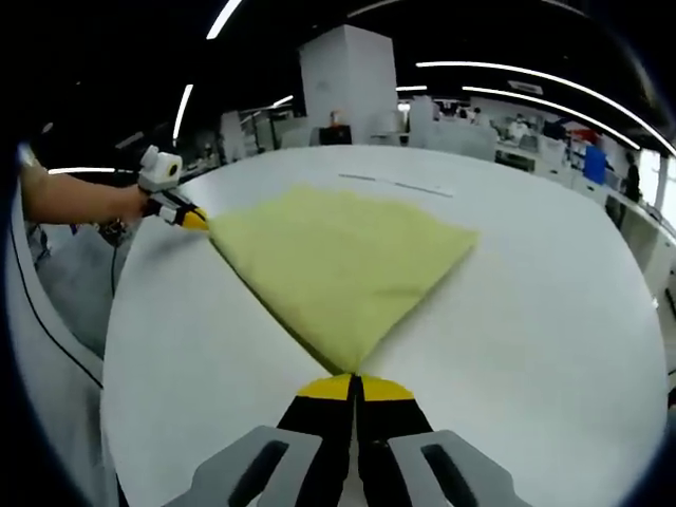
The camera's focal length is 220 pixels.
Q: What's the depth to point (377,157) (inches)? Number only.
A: 27.6
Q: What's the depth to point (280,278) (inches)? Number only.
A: 7.8
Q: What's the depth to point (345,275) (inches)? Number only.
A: 7.4
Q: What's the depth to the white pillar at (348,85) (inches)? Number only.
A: 86.9
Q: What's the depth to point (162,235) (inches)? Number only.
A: 15.4
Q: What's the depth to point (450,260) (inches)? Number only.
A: 7.7
